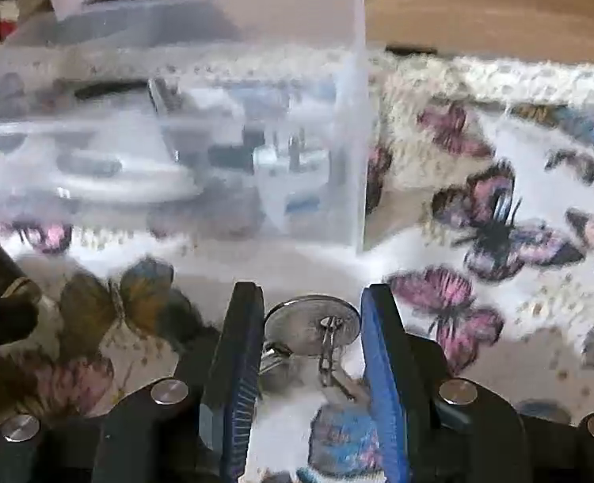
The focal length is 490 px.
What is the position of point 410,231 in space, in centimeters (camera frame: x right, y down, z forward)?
(5.5, -0.4, 23.4)

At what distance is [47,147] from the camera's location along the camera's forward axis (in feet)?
0.681

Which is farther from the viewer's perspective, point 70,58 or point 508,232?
point 70,58

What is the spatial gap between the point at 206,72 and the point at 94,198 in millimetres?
166

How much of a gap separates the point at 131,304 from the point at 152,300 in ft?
0.035

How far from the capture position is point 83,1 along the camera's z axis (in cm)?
33.9

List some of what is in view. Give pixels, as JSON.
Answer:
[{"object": "chain", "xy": [314, 330]}]

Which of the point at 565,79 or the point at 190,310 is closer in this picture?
the point at 190,310

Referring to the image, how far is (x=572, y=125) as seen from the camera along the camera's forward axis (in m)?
0.280

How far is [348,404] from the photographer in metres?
0.180

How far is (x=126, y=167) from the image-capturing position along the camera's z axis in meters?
0.212

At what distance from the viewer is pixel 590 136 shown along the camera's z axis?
0.272 m

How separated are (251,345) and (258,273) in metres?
0.128

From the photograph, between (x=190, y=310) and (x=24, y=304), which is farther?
(x=190, y=310)

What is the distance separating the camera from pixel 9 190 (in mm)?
238

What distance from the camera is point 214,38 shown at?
33.1 centimetres

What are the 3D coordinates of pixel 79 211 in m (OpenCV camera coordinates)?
(-0.116, -0.014, 0.243)

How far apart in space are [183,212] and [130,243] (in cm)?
3.7
